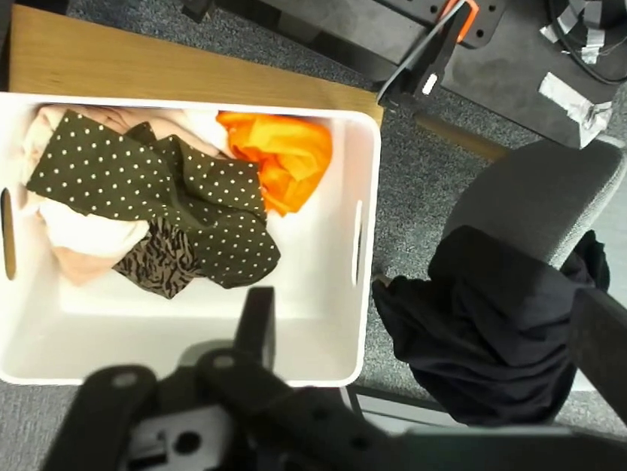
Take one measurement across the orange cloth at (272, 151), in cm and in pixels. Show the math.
Physical size ≈ 11.5 cm
Opposite edges: (268, 210), (275, 115)
Size in pixels = √((275 - 268)² + (210 - 115)²) = 95 px
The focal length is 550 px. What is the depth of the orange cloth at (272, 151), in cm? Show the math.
Distance from the camera = focal length × physical size / size in pixels = 550 × 11.5 / 95 = 66.6 cm
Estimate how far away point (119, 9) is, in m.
1.243
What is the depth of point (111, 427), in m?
0.093
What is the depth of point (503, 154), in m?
0.985
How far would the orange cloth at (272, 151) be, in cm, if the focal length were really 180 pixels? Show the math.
Distance from the camera = focal length × physical size / size in pixels = 180 × 11.5 / 95 = 21.8 cm
